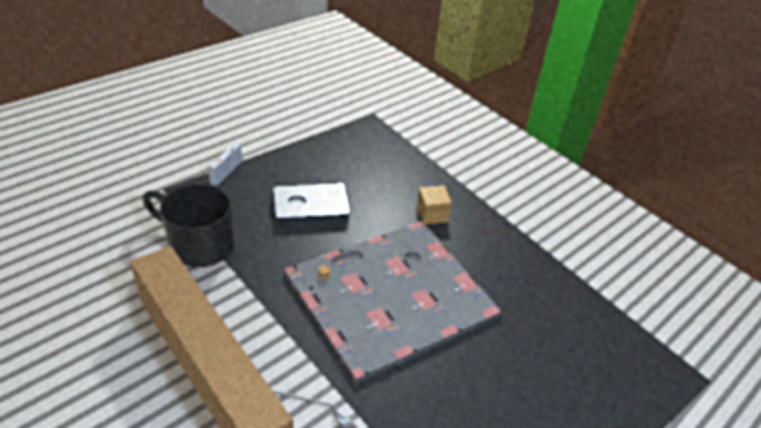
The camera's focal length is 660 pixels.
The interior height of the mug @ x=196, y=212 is 6.2 centimeters.
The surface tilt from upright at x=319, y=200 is 90°.
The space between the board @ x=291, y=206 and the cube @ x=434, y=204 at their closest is 9.4 centimeters.
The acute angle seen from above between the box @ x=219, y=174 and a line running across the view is 66°.
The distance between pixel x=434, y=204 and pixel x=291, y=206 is 18.1 centimeters.
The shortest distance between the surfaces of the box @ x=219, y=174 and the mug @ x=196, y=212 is 7.3 centimeters.
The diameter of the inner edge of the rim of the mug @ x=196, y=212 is 7.3 centimeters.
